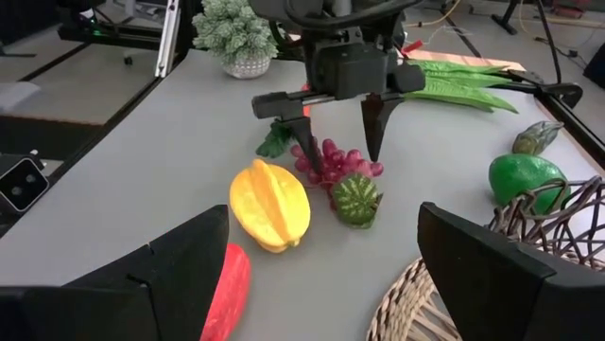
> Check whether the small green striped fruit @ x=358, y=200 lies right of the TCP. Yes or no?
yes
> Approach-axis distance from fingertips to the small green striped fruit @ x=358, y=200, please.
approx. 18.7 cm
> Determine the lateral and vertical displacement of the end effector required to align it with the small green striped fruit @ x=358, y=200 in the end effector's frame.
right: 4.8 cm; down: 8.7 cm
